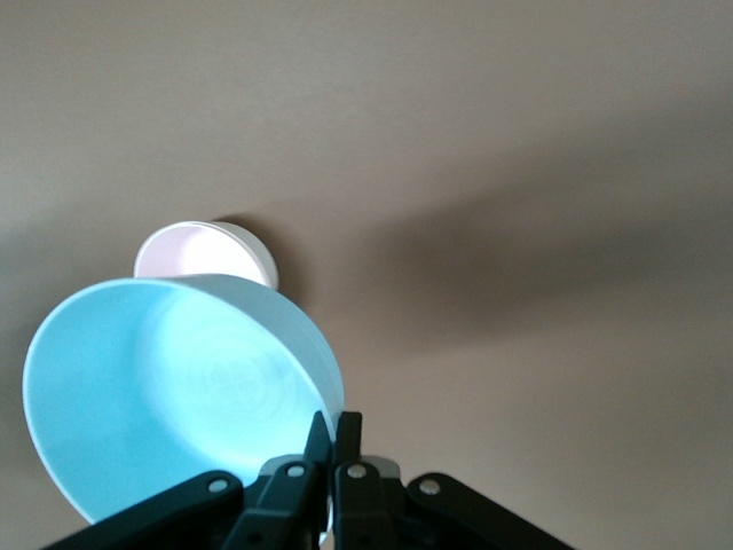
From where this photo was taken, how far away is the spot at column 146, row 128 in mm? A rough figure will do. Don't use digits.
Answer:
three hundred seventy-eight millimetres
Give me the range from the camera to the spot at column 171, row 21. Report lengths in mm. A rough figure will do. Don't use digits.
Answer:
three hundred forty-four millimetres
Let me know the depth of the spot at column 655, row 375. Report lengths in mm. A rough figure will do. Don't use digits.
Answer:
three hundred seventy-five millimetres
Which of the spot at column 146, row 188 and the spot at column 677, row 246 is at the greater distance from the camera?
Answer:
the spot at column 146, row 188
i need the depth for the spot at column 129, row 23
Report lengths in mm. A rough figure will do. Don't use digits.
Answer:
three hundred fifty millimetres
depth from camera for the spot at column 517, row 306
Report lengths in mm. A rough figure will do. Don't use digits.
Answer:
three hundred seventy-six millimetres
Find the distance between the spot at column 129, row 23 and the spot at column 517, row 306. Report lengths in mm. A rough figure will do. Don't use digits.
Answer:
three hundred ninety millimetres
